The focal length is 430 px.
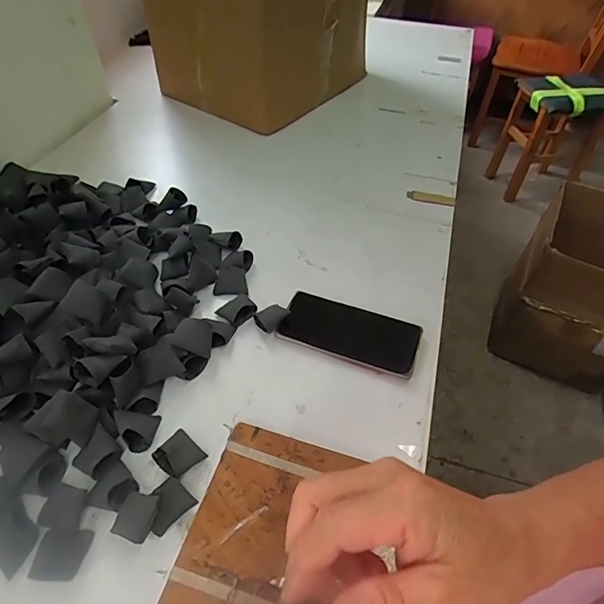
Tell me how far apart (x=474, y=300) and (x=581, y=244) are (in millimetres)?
407

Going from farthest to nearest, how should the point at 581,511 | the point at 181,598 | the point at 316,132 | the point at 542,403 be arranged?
the point at 542,403 > the point at 316,132 > the point at 181,598 > the point at 581,511

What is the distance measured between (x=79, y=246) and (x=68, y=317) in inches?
4.79

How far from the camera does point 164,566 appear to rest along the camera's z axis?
35.8cm

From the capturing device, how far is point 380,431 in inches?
17.47

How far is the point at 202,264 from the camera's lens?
54.6cm

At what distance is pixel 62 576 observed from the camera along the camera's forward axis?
0.350 meters

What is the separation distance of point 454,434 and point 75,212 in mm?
1127

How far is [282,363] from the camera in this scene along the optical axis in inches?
19.35

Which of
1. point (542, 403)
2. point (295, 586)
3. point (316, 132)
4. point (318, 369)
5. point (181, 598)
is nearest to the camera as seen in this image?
point (295, 586)

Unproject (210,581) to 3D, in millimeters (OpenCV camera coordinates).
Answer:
(-72, 221, 342)

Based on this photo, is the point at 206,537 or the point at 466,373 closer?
the point at 206,537

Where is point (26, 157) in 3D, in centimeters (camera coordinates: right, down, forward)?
(-56.1, -29.5, 88.4)

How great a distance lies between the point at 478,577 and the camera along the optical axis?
18.1 centimetres

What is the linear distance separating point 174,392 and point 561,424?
1.287 metres

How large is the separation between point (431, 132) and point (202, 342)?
626 millimetres

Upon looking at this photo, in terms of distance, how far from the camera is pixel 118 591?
34.8cm

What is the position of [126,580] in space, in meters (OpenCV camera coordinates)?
(-0.143, 0.227, 0.353)

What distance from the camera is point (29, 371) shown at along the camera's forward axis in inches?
17.36

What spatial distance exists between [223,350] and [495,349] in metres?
1.136

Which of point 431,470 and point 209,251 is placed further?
point 431,470

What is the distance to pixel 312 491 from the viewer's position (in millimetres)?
207

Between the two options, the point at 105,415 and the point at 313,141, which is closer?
the point at 105,415
